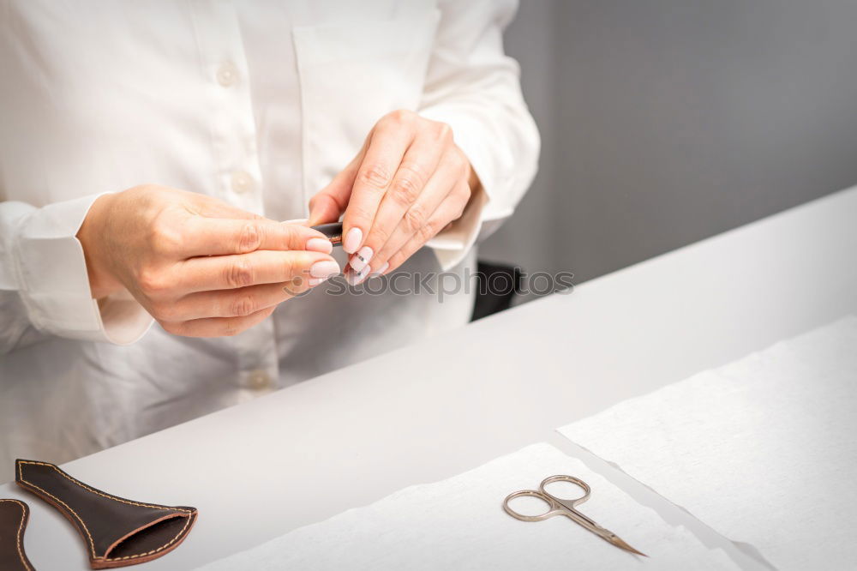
Work out how far the brown leather piece at (108, 518) is from the camera's viewpoint. I need it in cm. Answer in a sentence.
Answer: The distance between the camera and the brown leather piece at (108, 518) comes out to 63.5 centimeters.
What's the depth to the spot at pixel (634, 374), in cm? Answer in a sentence.
Answer: Measured from the camera, the spot at pixel (634, 374) is 75.6 centimeters away.
Judging from the image, how far is the spot at pixel (634, 374) from the brown leather piece at (108, 518), in cm? Answer in a sentence.
Answer: distance from the spot at pixel (634, 374) to the brown leather piece at (108, 518) is roughly 33.8 centimeters
Find the distance between the spot at pixel (306, 44) and the camera. I need it in cm. Answer in a sentence.
Answer: The distance between the lens and the spot at pixel (306, 44) is 85.6 centimeters.
Is the gap between the camera and the spot at pixel (402, 64) smaller than 200 centimeters?
Answer: Yes
